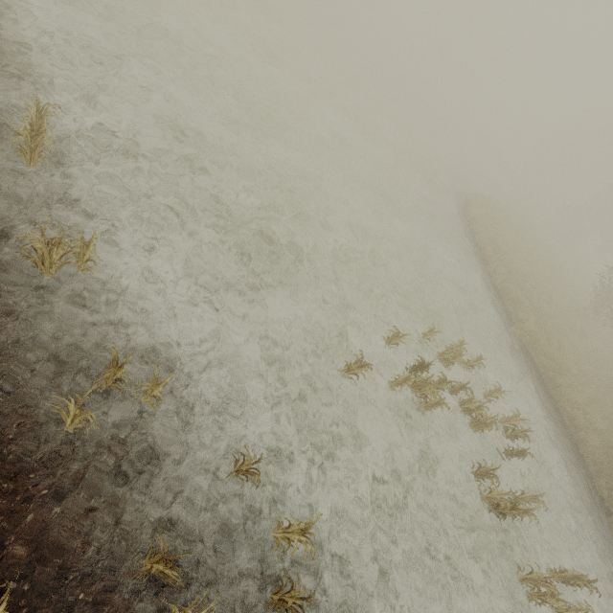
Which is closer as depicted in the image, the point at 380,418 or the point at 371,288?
the point at 380,418

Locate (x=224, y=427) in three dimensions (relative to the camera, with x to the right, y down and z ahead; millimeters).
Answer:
(-1049, 1553, 3928)

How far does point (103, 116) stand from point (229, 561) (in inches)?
274

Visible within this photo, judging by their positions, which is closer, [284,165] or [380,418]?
[380,418]

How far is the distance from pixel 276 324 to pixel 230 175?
370 centimetres

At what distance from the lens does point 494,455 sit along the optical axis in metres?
7.44

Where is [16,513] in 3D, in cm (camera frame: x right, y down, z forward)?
(-235, 168, 249)

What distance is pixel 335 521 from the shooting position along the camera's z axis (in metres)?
4.23

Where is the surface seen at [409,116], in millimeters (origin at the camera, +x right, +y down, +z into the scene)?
(8194, -15130, 24391)

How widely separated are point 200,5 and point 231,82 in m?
4.46

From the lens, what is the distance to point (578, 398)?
11.0 m

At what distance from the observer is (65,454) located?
9.37 feet

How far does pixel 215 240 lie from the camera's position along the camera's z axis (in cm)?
553

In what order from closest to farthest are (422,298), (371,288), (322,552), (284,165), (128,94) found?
(322,552), (128,94), (371,288), (284,165), (422,298)

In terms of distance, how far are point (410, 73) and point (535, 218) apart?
2706 cm

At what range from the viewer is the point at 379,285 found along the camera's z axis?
8406 mm

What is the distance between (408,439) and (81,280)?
6.03 metres

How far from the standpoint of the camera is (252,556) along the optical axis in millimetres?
3389

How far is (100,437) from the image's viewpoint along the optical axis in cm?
308

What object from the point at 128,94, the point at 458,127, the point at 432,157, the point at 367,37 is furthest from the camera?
the point at 458,127

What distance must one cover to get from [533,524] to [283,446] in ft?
22.0

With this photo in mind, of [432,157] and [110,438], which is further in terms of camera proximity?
[432,157]

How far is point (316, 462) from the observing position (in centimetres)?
451
